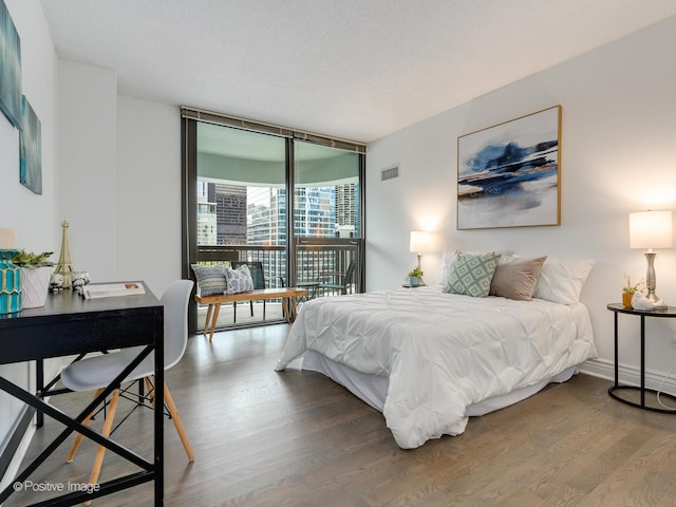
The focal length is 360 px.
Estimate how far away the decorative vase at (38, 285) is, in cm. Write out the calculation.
Edge pixels: (36, 266), (36, 308)
Real size ≈ 14.0 cm
Apparent size = 308 - 266 = 42 px
Depth = focal length × real size / apparent size = 360 × 14.0 / 42 = 120.0 cm
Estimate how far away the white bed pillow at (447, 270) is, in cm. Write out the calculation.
Edge pixels: (455, 250), (441, 287)
Real size ≈ 42.5 cm
Apparent size = √((455 - 441)² + (287 - 250)²) = 40 px
Depth = focal length × real size / apparent size = 360 × 42.5 / 40 = 382.5 cm
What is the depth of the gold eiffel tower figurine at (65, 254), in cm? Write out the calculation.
Edge pixels: (64, 219), (68, 288)
Real size ≈ 37.9 cm
Apparent size = √((68 - 64)² + (288 - 219)²) = 69 px
Depth = focal length × real size / apparent size = 360 × 37.9 / 69 = 197.7 cm
